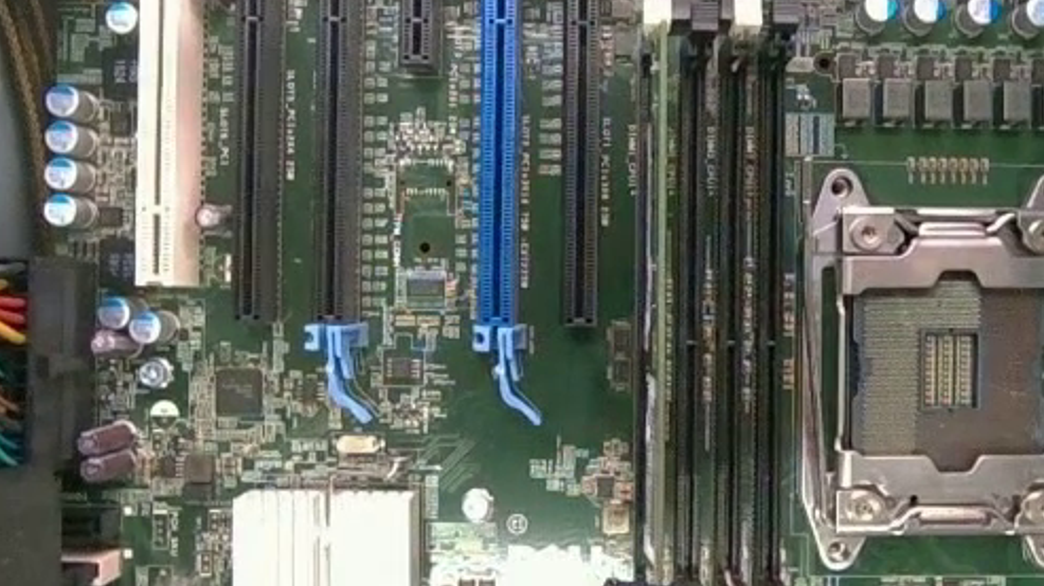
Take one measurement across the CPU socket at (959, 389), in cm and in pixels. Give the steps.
Real size: about 8.3 cm
Endpoints: (959, 210), (959, 534)
Size in the image = 534 - 210 = 324 px
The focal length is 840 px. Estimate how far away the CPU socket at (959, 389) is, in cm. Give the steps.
Distance from the camera = focal length * real size / size in the image = 840 * 8.3 / 324 = 21.5 cm
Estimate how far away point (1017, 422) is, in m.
0.216
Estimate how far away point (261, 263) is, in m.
0.210
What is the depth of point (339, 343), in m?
0.201
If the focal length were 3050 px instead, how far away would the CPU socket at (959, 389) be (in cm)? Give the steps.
Distance from the camera = focal length * real size / size in the image = 3050 * 8.3 / 324 = 78.1 cm
